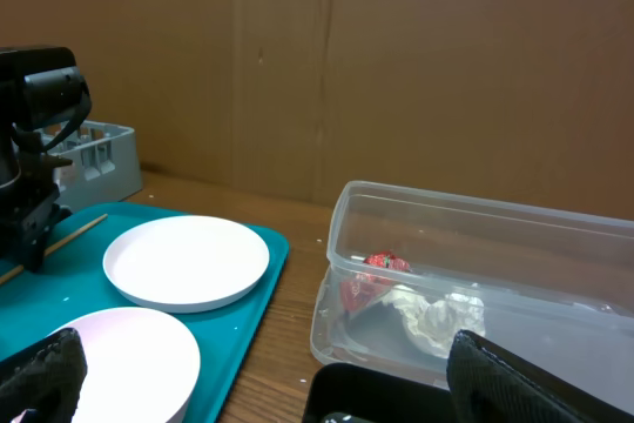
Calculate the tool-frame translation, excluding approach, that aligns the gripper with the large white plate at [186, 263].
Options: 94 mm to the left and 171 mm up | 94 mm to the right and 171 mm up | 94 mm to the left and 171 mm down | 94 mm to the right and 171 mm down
94 mm to the left and 171 mm down
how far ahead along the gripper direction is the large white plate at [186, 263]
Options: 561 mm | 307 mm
307 mm
